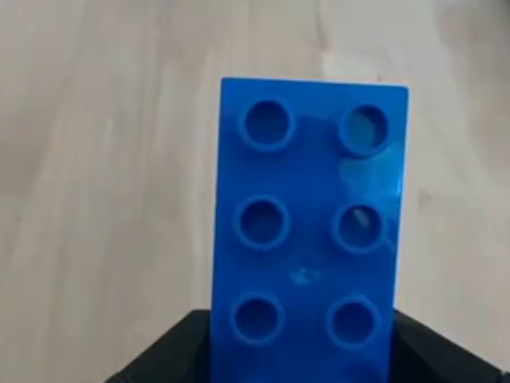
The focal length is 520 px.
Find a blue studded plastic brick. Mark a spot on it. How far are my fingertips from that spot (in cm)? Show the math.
Where the fingertips would meet: at (288, 326), depth ≈ 10.9 cm
Blue studded plastic brick: at (311, 150), depth ≈ 9.0 cm
Forward = object depth − fingertip depth = 9.0 − 10.9 = -1.9 cm
Right of the fingertips ≈ 0.2 cm
Down from the fingertips ≈ -3.4 cm
Straight-line distance = √(forward² + right² + down²) = √((-1.9)² + 0.2² + (-3.4)²) = 3.9 cm
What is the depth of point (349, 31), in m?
0.333
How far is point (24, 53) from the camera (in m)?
0.253
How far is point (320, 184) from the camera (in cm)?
9.0
